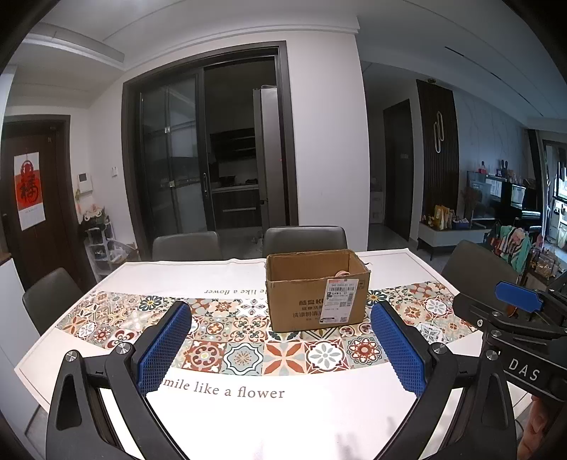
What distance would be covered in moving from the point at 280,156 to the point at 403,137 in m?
2.173

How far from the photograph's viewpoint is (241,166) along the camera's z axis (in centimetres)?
363.3

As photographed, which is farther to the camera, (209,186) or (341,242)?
(209,186)

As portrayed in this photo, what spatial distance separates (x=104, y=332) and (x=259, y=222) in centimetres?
324.4

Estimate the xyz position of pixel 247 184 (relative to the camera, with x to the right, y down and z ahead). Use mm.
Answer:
(-567, -943, 3555)

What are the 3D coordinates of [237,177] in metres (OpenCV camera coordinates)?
(-0.777, -1.119, 3.721)

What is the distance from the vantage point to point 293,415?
0.286 meters

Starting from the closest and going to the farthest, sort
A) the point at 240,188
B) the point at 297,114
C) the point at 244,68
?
1. the point at 297,114
2. the point at 244,68
3. the point at 240,188

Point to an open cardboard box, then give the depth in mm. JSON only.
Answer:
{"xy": [315, 289], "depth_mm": 455}

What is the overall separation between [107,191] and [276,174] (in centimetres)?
168.7

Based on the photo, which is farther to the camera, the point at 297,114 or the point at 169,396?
the point at 297,114

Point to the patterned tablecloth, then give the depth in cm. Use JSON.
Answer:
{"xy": [226, 339], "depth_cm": 48.0}

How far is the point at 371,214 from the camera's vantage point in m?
3.635

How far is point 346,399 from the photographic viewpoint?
1.002 feet

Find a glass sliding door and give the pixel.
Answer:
[205,149]

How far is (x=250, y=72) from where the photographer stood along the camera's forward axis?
69.76 inches

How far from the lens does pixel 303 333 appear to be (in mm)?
492

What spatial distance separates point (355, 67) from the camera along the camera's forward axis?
1245 millimetres

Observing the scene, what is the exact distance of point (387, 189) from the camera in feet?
11.227

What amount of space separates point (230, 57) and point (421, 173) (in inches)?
98.52
